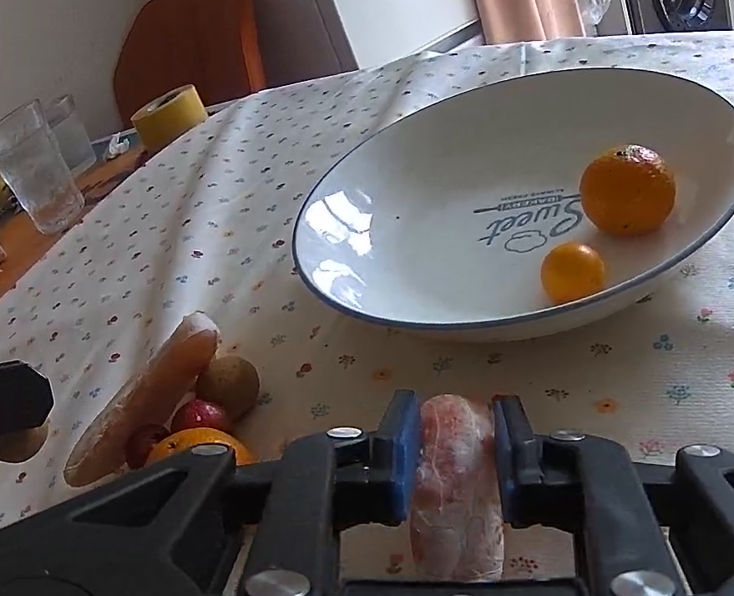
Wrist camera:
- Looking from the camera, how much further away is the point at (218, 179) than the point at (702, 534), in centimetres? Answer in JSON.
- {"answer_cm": 39.9}
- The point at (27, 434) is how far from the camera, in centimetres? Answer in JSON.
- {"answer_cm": 17.1}
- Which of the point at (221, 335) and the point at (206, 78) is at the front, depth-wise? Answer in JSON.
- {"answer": "point at (221, 335)"}
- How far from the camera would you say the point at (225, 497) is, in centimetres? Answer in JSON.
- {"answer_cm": 9.1}
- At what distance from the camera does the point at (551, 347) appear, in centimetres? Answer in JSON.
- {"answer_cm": 21.9}
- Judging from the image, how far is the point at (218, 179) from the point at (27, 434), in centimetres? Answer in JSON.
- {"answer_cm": 32.3}
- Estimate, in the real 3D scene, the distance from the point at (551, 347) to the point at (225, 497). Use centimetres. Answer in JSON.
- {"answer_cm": 15.7}
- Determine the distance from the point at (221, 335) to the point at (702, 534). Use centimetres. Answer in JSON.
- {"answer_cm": 27.0}
